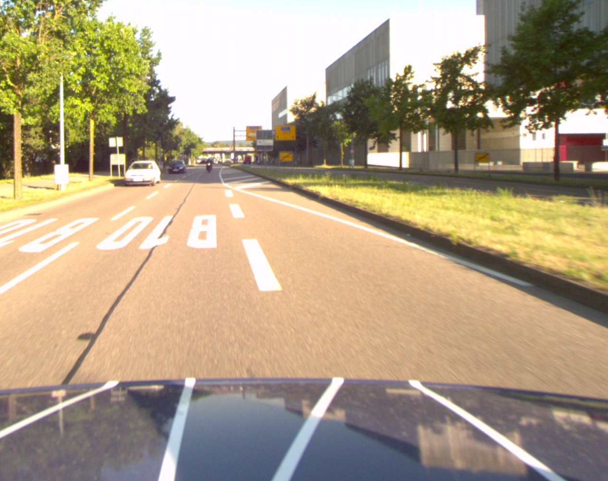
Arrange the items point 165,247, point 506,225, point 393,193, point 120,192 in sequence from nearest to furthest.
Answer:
point 165,247 → point 506,225 → point 393,193 → point 120,192

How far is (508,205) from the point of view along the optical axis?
42.5 ft

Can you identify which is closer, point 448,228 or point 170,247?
point 170,247

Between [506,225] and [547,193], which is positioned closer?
[506,225]

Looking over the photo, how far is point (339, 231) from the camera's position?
9.92m

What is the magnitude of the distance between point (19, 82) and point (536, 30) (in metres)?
27.1

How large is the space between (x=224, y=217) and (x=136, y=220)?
2388mm

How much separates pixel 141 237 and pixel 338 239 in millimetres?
3946

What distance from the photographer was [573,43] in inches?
1074

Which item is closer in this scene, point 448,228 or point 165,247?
point 165,247

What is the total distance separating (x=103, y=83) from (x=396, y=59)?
50.8 metres

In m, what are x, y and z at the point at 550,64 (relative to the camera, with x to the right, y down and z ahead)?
(11.72, -8.91, 24.36)

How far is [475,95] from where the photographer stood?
3537 centimetres

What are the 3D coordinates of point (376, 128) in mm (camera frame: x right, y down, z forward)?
(7799, -13114, 53363)

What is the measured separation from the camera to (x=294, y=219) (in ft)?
37.8

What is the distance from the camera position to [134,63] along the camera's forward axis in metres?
21.0

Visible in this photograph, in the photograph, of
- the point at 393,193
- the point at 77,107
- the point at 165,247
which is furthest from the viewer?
the point at 77,107

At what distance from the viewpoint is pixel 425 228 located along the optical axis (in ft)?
29.5

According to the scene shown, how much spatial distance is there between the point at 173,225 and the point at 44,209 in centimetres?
580

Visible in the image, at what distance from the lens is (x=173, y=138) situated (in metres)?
72.2

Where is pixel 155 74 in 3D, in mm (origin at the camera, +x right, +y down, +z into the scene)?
(-11899, -13105, 31917)

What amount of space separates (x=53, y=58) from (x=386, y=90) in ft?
125

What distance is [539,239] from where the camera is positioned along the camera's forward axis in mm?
8548
